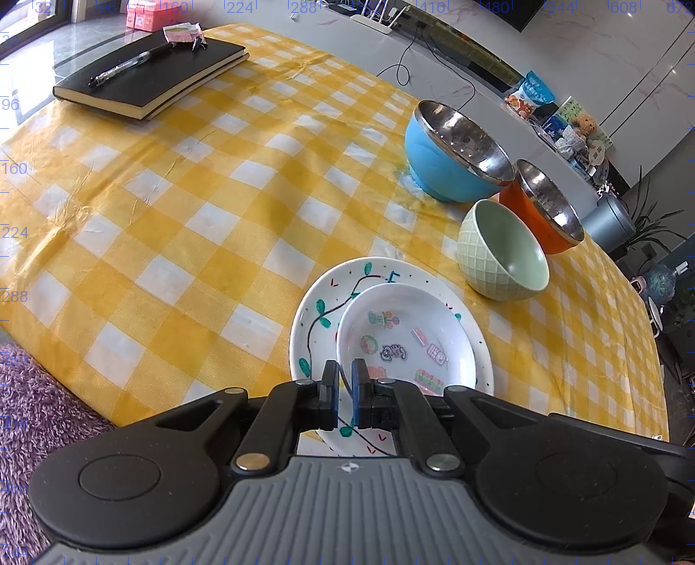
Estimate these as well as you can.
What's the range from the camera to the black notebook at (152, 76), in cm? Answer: 22.6 cm.
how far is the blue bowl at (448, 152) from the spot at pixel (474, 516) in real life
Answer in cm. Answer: 28.2 cm.
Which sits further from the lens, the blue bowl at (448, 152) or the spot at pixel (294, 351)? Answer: The blue bowl at (448, 152).
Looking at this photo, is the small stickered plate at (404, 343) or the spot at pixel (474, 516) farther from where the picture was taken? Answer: The small stickered plate at (404, 343).
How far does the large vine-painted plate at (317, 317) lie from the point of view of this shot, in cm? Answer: 18.6 cm.
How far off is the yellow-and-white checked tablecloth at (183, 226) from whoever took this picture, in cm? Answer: 19.5 cm.
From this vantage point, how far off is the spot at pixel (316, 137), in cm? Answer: 29.8 cm.
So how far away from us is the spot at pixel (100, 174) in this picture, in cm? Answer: 18.3 cm.
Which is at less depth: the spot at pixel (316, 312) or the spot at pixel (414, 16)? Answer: The spot at pixel (316, 312).
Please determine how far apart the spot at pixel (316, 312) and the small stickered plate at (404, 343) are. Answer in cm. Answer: 5.9 cm.
